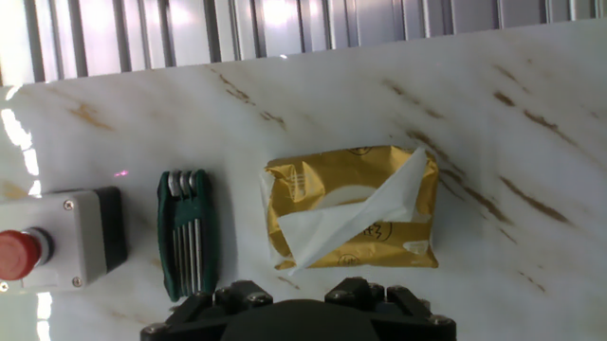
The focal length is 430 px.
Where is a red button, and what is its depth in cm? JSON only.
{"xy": [17, 256], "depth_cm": 28.7}
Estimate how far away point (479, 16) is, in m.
0.359
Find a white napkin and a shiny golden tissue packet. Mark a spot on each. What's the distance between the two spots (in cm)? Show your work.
White napkin: at (351, 213), depth ≈ 28.9 cm
Shiny golden tissue packet: at (318, 175), depth ≈ 32.3 cm
Difference in the image plane ≈ 3.3 cm
Depth difference = 32.3 - 28.9 = 3.4 cm
Distance = √(difference in the image plane² + depth difference²) = √(3.3² + 3.4²) = 4.7 cm
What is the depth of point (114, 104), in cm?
37.4
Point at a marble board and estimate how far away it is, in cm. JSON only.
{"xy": [531, 114], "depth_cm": 35.9}
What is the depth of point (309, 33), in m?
0.366
